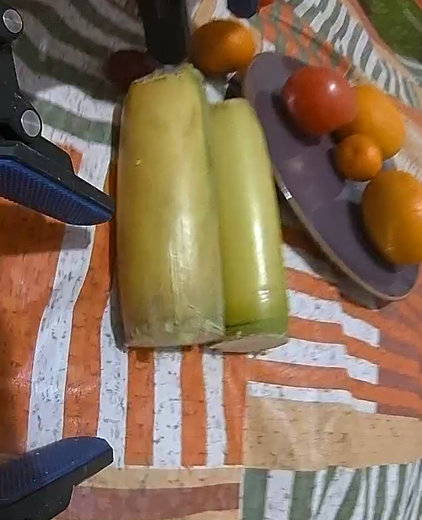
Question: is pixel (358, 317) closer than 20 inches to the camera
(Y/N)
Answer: Y.

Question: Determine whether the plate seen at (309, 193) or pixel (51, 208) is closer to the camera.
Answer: pixel (51, 208)

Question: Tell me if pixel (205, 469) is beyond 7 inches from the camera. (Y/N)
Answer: N.

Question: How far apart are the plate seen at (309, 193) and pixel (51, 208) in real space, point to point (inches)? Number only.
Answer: 6.5

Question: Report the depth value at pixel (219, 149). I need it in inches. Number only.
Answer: 6.2

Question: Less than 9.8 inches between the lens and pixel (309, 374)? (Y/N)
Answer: Y.

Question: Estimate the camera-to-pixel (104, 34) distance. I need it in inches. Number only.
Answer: 6.5

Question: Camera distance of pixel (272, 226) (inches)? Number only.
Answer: 6.2

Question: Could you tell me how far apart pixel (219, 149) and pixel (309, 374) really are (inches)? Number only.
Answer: 4.5

